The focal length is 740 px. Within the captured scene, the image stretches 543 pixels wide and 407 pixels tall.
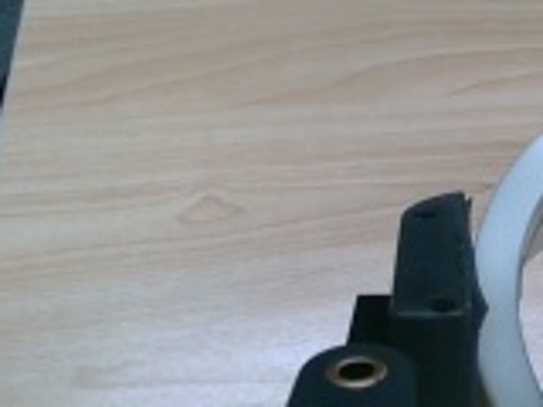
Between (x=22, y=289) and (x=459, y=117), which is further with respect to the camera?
(x=459, y=117)

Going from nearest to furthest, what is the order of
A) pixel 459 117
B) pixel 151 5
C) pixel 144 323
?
pixel 144 323 < pixel 459 117 < pixel 151 5

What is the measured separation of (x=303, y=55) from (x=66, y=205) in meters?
0.108

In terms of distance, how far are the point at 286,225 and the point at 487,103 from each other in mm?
97

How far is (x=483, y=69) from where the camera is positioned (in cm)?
29.8

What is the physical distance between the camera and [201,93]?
0.302m

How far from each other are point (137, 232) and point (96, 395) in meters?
0.057

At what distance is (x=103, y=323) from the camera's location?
25.0 centimetres

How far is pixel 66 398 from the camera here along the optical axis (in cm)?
23.7

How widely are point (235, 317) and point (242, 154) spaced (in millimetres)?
67

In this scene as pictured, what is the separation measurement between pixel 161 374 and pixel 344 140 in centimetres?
10.8

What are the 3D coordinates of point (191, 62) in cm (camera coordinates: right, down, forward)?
(-3.0, -5.6, 31.1)

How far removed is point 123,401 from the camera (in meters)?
0.235

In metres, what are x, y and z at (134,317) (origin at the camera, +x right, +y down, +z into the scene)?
(-0.042, 0.037, 0.250)

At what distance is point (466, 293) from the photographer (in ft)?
0.259

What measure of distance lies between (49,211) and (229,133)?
0.067 metres

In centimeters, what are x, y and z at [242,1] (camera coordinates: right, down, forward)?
(-1.1, -8.7, 33.0)

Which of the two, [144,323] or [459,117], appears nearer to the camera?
[144,323]

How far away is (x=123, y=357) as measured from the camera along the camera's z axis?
0.797ft

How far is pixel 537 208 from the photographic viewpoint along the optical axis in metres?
0.104

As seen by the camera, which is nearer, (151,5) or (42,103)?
(42,103)

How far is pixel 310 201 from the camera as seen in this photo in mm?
269

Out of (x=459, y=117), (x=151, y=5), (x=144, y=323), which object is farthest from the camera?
(x=151, y=5)
